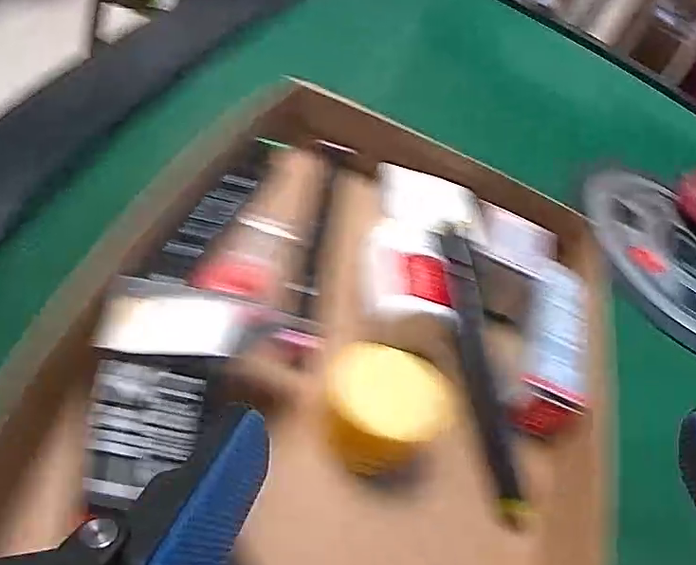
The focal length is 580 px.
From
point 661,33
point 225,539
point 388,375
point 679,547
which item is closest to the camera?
point 225,539

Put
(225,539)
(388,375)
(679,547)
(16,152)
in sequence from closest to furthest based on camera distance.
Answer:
1. (225,539)
2. (388,375)
3. (679,547)
4. (16,152)

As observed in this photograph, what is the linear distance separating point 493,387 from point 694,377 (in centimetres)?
17.4

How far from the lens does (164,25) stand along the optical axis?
1.217 ft

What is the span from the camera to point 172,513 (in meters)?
0.08

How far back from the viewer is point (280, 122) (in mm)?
325

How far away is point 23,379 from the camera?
0.17 metres

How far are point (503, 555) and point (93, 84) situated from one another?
1.045 ft

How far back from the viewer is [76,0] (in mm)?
1696

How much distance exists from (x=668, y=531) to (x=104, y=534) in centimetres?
25.9

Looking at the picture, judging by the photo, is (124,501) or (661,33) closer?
(124,501)

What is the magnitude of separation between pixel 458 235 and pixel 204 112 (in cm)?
16.9

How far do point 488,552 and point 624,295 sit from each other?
0.21 meters

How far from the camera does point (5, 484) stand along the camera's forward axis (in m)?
0.16

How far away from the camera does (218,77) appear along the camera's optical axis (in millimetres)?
358

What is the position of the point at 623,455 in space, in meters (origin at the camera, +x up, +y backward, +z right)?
(-0.089, -0.260, 0.134)

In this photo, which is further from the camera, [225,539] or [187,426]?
[187,426]

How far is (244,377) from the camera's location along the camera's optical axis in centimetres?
22.6

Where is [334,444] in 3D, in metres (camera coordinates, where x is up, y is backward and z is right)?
(-0.060, -0.212, -0.007)

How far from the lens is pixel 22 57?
4.693ft

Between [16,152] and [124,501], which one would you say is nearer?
[124,501]

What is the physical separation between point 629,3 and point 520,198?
207.6 centimetres

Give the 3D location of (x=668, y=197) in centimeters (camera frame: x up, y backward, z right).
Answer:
(7.5, -46.2, 28.5)
